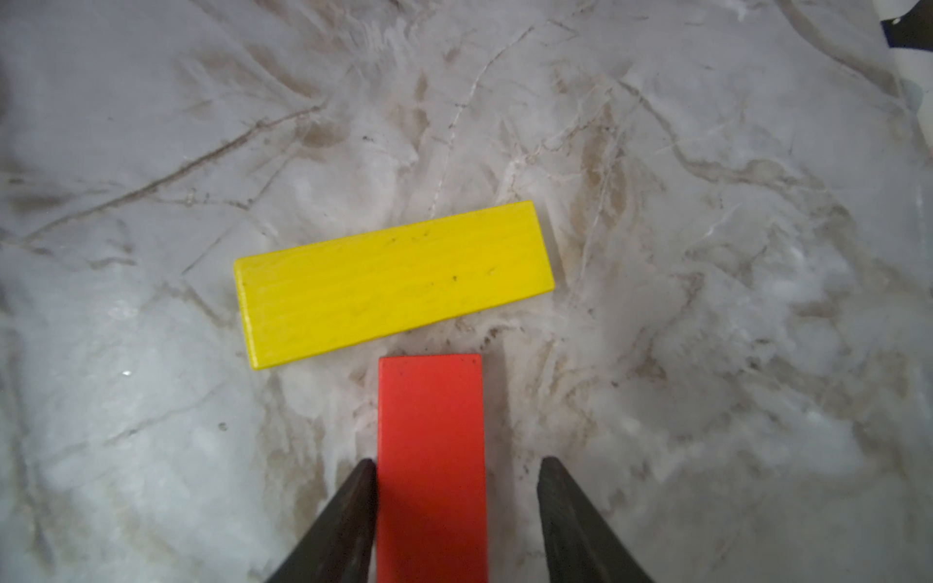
[request] Measure the width of the yellow block at 335,294 from the image. Round it. Write numbers in words.
[reply] three centimetres
[request] Length of the yellow block at 335,294? Round it. Write numbers in words.
[reply] nine centimetres
[request] For the log: distance between the yellow block at 335,294 and the red block at 432,458? Round it. Write numbers in words.
[reply] five centimetres
[request] Depth to the red block at 432,458, please. Round it. Write numbers in words.
[reply] nine centimetres
